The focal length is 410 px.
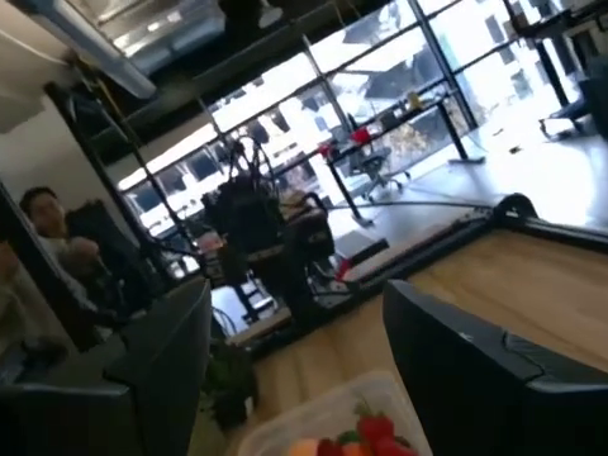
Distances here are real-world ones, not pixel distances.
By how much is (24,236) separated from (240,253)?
0.40m

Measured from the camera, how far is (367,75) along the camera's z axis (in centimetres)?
477.9

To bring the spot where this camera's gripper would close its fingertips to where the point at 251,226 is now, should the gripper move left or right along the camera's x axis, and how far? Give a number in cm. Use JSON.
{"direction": "left", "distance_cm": 7.3}

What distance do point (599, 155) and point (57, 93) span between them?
360.1 cm

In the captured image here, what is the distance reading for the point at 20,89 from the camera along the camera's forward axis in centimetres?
361.2

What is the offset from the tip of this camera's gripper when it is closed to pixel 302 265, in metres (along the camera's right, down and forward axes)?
(-0.005, 0.033, 0.460)

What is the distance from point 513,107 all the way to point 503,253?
480.9 cm

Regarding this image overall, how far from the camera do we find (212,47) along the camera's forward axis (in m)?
4.58

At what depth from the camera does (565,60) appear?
391.0 cm

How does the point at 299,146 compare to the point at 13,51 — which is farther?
the point at 299,146

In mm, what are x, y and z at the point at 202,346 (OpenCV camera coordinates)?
(-22, 26, 89)

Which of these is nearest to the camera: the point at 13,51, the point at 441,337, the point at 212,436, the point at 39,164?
the point at 441,337

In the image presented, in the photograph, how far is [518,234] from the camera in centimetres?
69.5

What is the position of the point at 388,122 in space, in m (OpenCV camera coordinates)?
(0.954, -1.213, 4.823)

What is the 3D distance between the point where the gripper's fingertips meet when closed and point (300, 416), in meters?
0.36

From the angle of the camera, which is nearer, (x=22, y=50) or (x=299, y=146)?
(x=22, y=50)

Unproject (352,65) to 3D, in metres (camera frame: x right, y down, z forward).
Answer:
(0.547, -1.857, 4.754)

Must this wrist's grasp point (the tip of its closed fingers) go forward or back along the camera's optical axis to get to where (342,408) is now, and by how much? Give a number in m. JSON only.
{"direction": "forward", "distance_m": 0.303}

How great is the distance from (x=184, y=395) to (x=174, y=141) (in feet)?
16.16

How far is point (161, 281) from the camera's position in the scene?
7.088ft

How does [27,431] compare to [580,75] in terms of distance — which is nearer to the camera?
[27,431]

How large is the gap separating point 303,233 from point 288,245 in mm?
25

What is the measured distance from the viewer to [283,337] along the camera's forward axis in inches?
29.43

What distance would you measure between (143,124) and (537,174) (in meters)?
3.96

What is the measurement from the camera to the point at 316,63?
4.72m

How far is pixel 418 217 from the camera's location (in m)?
3.90

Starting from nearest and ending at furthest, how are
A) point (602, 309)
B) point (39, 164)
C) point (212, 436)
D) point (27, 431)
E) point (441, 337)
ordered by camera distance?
point (27, 431)
point (441, 337)
point (602, 309)
point (212, 436)
point (39, 164)
